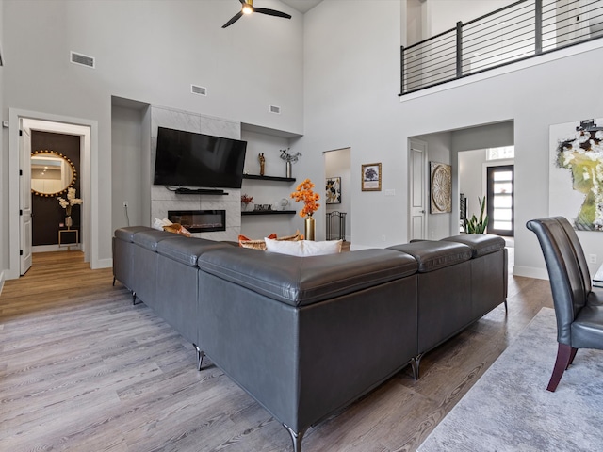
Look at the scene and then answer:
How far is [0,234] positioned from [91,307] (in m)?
2.00

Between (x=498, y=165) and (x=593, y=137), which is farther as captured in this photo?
(x=498, y=165)

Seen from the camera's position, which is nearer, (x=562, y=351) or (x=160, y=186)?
(x=562, y=351)

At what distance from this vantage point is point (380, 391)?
5.57 ft

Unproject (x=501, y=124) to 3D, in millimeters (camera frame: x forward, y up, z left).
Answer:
(5988, 1946, -3847)

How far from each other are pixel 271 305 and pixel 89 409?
3.75 feet

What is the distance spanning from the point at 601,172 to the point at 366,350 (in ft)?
14.2

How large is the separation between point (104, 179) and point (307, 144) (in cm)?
452

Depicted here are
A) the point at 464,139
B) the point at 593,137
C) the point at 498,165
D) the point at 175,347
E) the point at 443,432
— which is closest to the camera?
the point at 443,432

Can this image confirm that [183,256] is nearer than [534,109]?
Yes

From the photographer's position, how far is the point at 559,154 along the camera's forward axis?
4.13 metres

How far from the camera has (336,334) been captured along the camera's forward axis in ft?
4.27

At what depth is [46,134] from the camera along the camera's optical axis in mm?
6723

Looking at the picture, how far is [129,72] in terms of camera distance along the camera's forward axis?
17.1 feet

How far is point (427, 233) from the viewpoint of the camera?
6645 mm

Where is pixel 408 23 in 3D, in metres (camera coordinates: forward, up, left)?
(6.20, 4.04, -2.13)

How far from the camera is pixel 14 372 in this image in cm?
189

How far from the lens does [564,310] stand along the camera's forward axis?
1585 mm

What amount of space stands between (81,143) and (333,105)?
18.6ft

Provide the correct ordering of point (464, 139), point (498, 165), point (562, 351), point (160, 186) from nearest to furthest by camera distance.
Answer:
point (562, 351)
point (160, 186)
point (464, 139)
point (498, 165)

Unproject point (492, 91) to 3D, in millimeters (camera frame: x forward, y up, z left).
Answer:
(4801, 2068, -2939)

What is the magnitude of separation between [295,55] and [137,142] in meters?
4.34

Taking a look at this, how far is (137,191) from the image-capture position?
5.88 m
